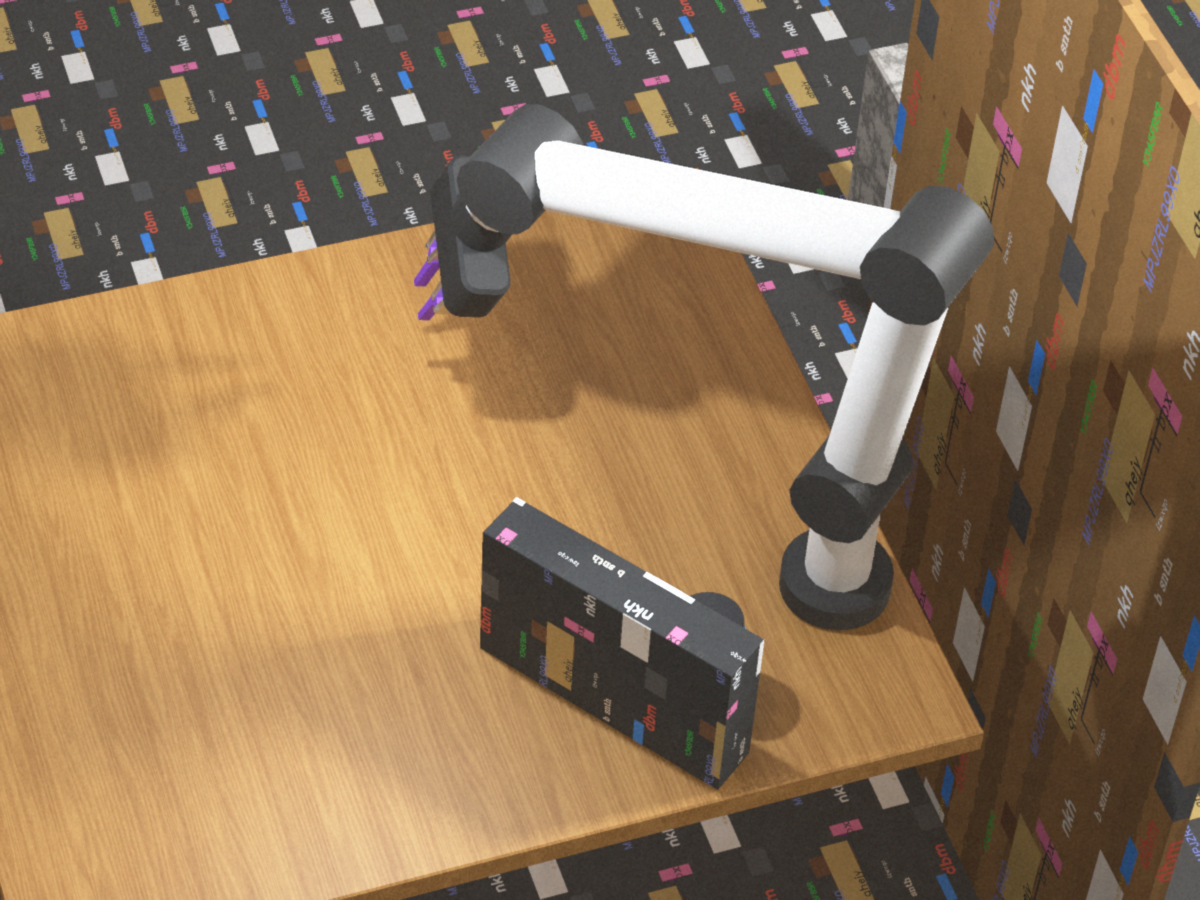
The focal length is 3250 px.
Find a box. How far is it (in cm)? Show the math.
Position in the image: (619, 642)
Edge pixels: (482, 560), (752, 721)
Span in pixels = √((752 - 482)² + (721 - 560)²) = 314 px
Real span ≈ 29.6 cm
Depth = focal length · real span / span in pixels = 3250 · 29.6 / 314 = 306.4 cm
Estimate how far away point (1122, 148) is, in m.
3.12
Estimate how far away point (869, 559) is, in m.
3.17
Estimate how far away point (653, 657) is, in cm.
299.4
